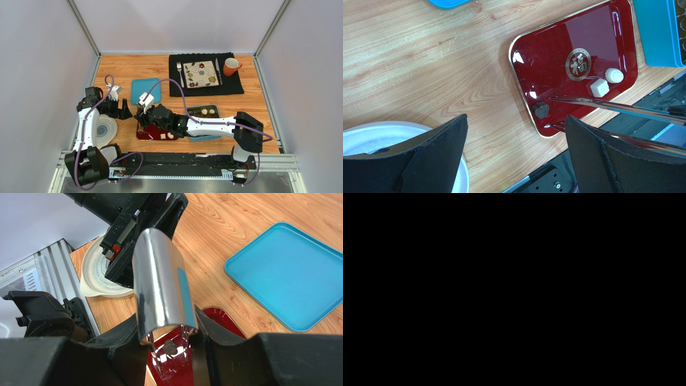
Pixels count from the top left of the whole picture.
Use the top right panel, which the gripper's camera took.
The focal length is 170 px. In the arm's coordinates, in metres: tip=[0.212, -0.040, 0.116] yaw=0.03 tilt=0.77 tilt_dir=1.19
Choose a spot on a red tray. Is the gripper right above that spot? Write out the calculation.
Red tray: pixel (552, 48)
Going straight down, the gripper lands at: (488, 97)
Gap right in the picture: about 0.102 m
Gap up in the picture: about 0.073 m
Picture right, in the arm's axes = (cos(yaw), sin(yaw)) = (cos(0.03), sin(0.03)) = (1.000, 0.030)
Picture up, in the arm's axes = (-sin(yaw), cos(yaw)) = (-0.030, 1.000)
Move = gap right * picture right + gap up * picture up = 0.102 * (1.000, 0.030) + 0.073 * (-0.030, 1.000) = (0.100, 0.076) m
New position = tip + move = (0.212, -0.040) + (0.100, 0.076) = (0.312, 0.036) m
Distance to move = sqrt(0.100^2 + 0.076^2) = 0.126 m
Lined up (within 0.02 m)? 0.126 >= 0.02, so no
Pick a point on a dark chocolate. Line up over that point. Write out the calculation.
Dark chocolate: pixel (540, 109)
Going straight down, the gripper lands at: (488, 97)
Gap right in the picture: about 0.076 m
Gap up in the picture: about -0.019 m
Picture right, in the arm's axes = (cos(yaw), sin(yaw)) = (cos(0.03), sin(0.03)) = (1.000, 0.030)
Picture up, in the arm's axes = (-sin(yaw), cos(yaw)) = (-0.030, 1.000)
Move = gap right * picture right + gap up * picture up = 0.076 * (1.000, 0.030) + (-0.019) * (-0.030, 1.000) = (0.077, -0.017) m
New position = tip + move = (0.212, -0.040) + (0.077, -0.017) = (0.289, -0.057) m
Distance to move = sqrt(0.077^2 + (-0.017)^2) = 0.079 m
Lined up already (within 0.02 m)? 0.079 >= 0.02, so no
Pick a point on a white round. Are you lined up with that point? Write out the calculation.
White round: pixel (614, 75)
Going straight down, the gripper lands at: (488, 97)
Gap right in the picture: about 0.230 m
Gap up in the picture: about 0.031 m
Picture right, in the arm's axes = (cos(yaw), sin(yaw)) = (cos(0.03), sin(0.03)) = (1.000, 0.030)
Picture up, in the arm's axes = (-sin(yaw), cos(yaw)) = (-0.030, 1.000)
Move = gap right * picture right + gap up * picture up = 0.230 * (1.000, 0.030) + 0.031 * (-0.030, 1.000) = (0.229, 0.038) m
New position = tip + move = (0.212, -0.040) + (0.229, 0.038) = (0.441, -0.002) m
Distance to move = sqrt(0.229^2 + 0.038^2) = 0.232 m
Lined up (within 0.02 m)? 0.232 >= 0.02, so no
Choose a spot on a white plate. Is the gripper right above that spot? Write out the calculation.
White plate: pixel (367, 137)
Going straight down, the gripper lands at: (488, 97)
Gap right in the picture: about -0.141 m
Gap up in the picture: about -0.034 m
Picture right, in the arm's axes = (cos(yaw), sin(yaw)) = (cos(0.03), sin(0.03)) = (1.000, 0.030)
Picture up, in the arm's axes = (-sin(yaw), cos(yaw)) = (-0.030, 1.000)
Move = gap right * picture right + gap up * picture up = -0.141 * (1.000, 0.030) + (-0.034) * (-0.030, 1.000) = (-0.140, -0.038) m
New position = tip + move = (0.212, -0.040) + (-0.140, -0.038) = (0.072, -0.078) m
Distance to move = sqrt((-0.140)^2 + (-0.038)^2) = 0.145 m
Lined up (within 0.02 m)? 0.145 >= 0.02, so no
